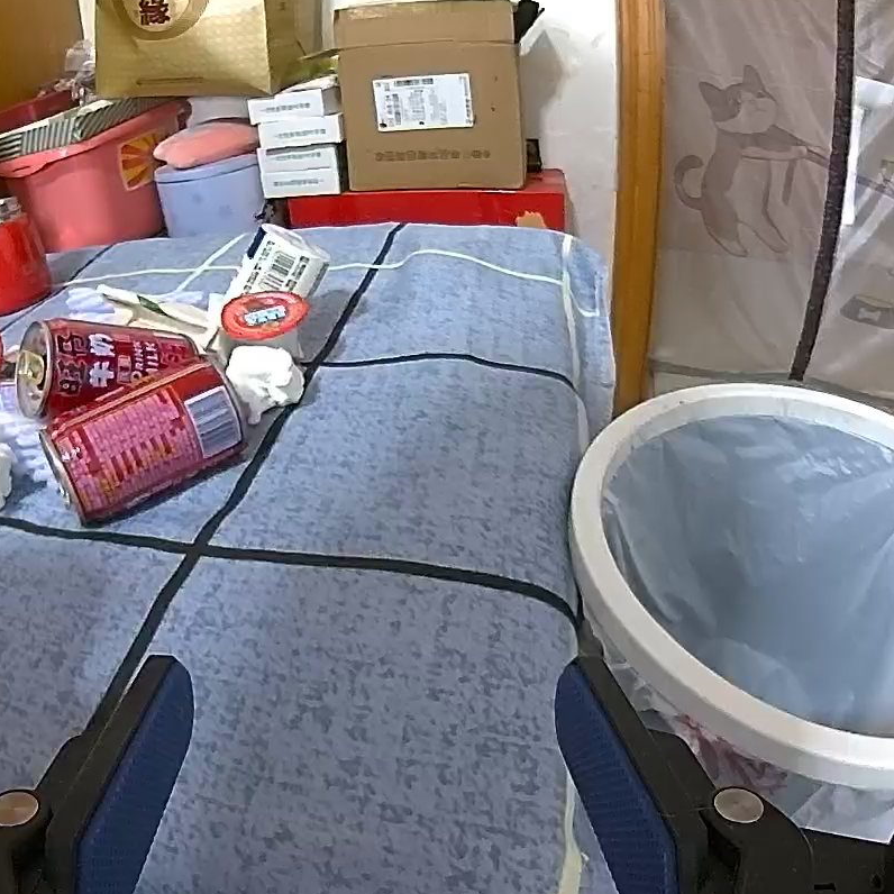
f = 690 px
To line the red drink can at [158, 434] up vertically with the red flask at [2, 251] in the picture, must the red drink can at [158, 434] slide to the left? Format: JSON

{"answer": "yes"}

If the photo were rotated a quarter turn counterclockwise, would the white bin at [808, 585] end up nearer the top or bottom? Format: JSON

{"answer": "top"}

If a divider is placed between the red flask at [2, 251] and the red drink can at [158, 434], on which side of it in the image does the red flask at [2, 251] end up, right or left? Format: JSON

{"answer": "left"}

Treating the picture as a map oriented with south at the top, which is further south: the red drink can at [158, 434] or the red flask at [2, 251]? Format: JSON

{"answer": "the red flask"}

